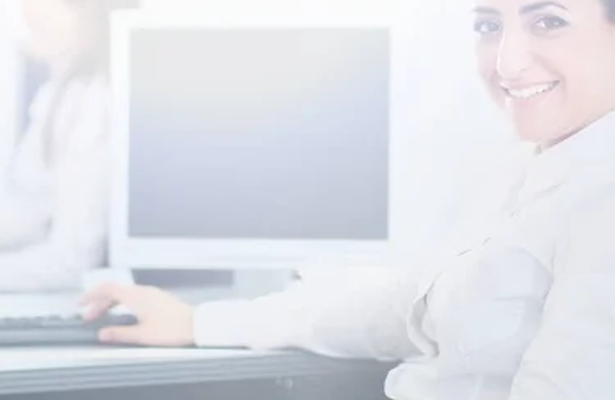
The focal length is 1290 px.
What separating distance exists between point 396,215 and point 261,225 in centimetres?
22

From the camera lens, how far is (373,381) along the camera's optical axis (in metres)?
2.10

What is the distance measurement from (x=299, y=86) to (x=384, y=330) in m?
0.47

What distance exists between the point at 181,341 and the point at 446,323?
16.5 inches

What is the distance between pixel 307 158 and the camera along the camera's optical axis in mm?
2112

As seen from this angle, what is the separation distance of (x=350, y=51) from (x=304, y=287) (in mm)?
398

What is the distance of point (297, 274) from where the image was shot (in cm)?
222

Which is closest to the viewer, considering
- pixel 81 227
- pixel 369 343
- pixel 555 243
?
pixel 555 243

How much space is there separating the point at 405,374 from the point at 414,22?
2.92 feet

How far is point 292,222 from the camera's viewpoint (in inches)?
83.3

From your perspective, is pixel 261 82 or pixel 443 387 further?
pixel 261 82

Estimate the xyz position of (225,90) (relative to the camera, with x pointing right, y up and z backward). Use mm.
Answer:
(-134, 179, -2107)

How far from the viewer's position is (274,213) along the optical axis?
6.93 ft

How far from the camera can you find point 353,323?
1.83 m

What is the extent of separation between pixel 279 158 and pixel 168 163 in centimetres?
18

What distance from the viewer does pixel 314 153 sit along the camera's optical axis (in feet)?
6.93

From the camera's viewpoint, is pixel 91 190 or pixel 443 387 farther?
pixel 91 190

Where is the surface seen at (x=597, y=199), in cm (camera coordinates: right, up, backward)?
(33, 0, -147)

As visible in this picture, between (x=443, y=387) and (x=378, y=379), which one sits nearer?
(x=443, y=387)

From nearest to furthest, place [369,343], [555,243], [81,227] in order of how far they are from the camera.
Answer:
[555,243], [369,343], [81,227]

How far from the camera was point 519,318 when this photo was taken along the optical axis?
59.7 inches

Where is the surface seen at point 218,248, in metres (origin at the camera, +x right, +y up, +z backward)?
(-0.14, -0.08, -2.10)

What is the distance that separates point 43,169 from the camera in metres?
2.31
